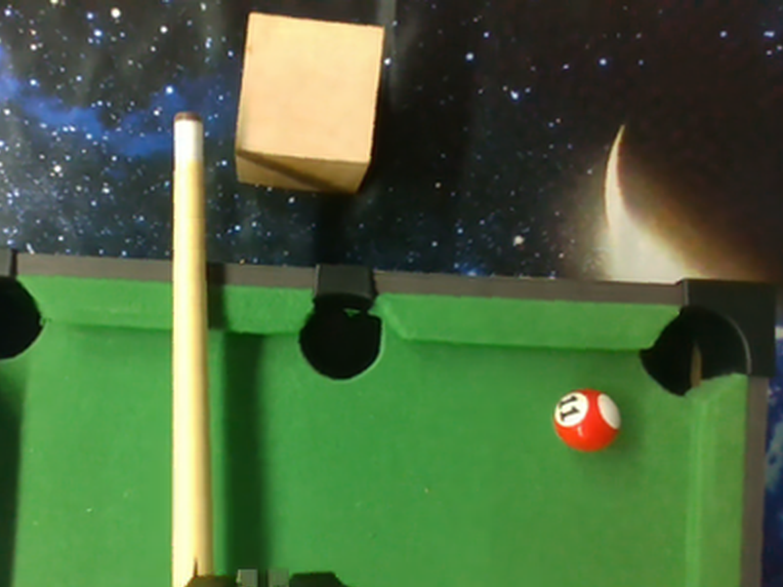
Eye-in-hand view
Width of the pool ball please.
24 millimeters.
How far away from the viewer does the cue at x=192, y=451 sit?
343 millimeters.
